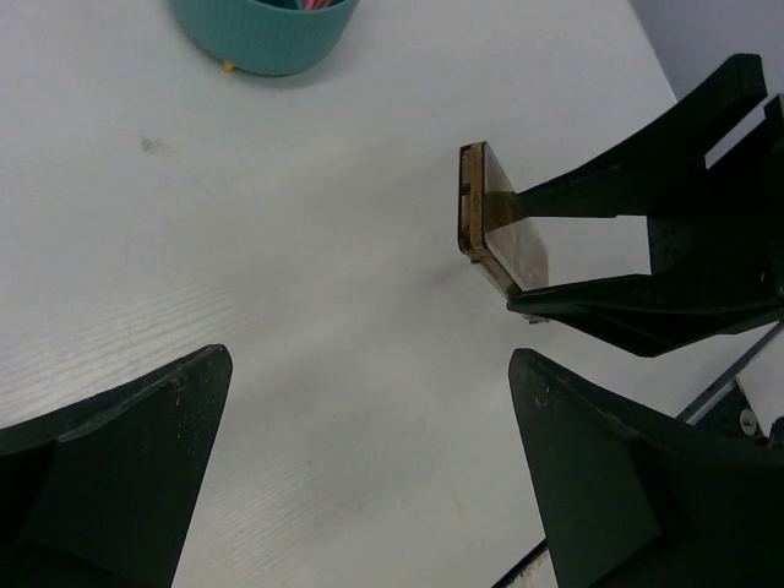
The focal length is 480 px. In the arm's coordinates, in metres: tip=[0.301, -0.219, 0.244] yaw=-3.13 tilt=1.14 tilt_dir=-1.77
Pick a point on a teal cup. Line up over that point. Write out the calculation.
Teal cup: at (267, 37)
Where the gripper would land: (253, 383)
Gap right in the image ≈ -0.016 m (as if seen from straight overhead; perspective puts the point's pixel right of the landing spot)
Gap up in the image ≈ 0.237 m
Image right, in the arm's axes = (cos(yaw), sin(yaw)) = (cos(-3.13), sin(-3.13)) = (-1.000, -0.012)
Image up, in the arm's axes = (-sin(yaw), cos(yaw)) = (0.012, -1.000)
Move = gap right · image right + gap up · image up = -0.016 · (-1.000, -0.012) + 0.237 · (0.012, -1.000) = (0.019, -0.237) m
New position = tip + move = (0.301, -0.219) + (0.019, -0.237) = (0.320, -0.456) m
Length of the move = √(0.019² + (-0.237)²) = 0.238 m
Lined up to begin with (within 0.02 m)? 0.238 ≥ 0.02, so no
